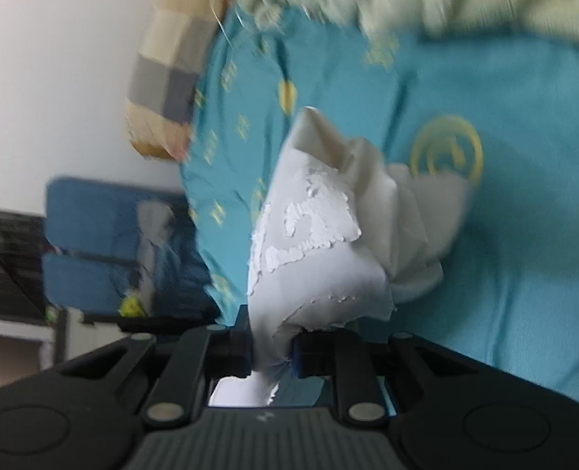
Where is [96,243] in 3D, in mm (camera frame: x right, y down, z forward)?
(-879, 39, 1401)

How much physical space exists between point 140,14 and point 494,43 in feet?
3.940

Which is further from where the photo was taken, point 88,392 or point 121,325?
point 121,325

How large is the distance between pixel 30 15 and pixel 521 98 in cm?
143.6

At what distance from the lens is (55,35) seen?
0.883 m

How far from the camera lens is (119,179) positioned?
1349 millimetres

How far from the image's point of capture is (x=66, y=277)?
1.381 meters

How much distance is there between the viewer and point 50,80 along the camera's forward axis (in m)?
0.977

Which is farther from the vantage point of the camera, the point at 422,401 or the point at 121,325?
the point at 121,325

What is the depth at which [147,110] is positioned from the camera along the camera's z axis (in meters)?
1.020

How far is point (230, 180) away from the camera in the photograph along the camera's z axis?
2.223 ft

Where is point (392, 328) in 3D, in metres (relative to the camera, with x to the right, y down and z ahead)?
(0.080, 0.071, 0.250)

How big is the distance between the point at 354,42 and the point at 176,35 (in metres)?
0.736

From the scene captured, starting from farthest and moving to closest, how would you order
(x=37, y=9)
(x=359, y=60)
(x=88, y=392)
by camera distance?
(x=37, y=9), (x=359, y=60), (x=88, y=392)

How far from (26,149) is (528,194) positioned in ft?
5.153

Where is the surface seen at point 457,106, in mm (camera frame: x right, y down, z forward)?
(149, -112, 261)

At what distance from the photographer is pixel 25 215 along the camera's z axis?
127.3cm

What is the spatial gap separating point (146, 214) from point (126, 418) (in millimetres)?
1419

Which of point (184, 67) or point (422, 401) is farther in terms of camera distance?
point (184, 67)

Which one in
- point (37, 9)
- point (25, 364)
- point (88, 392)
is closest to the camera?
point (88, 392)

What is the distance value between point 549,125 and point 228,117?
660 millimetres

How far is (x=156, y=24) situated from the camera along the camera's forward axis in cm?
88.7

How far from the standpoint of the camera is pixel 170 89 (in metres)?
0.948
